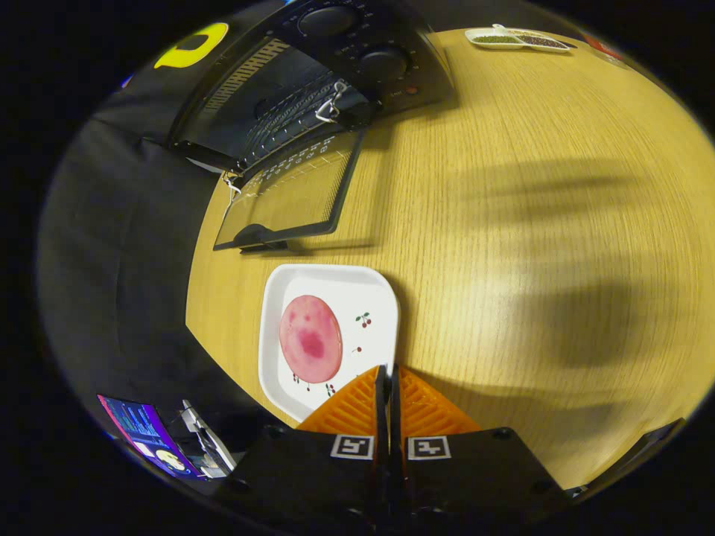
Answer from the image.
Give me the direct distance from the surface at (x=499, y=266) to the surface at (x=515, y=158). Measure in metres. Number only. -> 0.085
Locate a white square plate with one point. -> (x=373, y=290)
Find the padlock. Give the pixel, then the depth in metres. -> Not in this picture.
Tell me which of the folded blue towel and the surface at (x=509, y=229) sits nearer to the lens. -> No folded blue towel in view.
